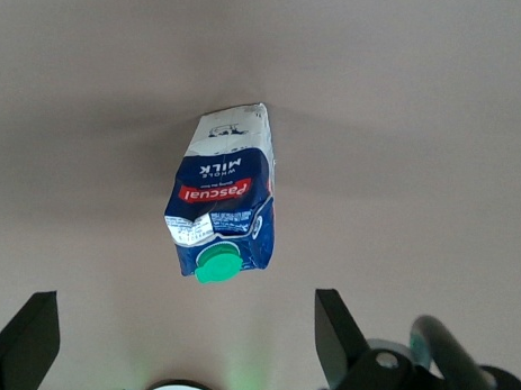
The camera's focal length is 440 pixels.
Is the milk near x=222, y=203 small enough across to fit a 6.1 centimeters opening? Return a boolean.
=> false
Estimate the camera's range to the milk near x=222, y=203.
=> approx. 31.5 centimeters
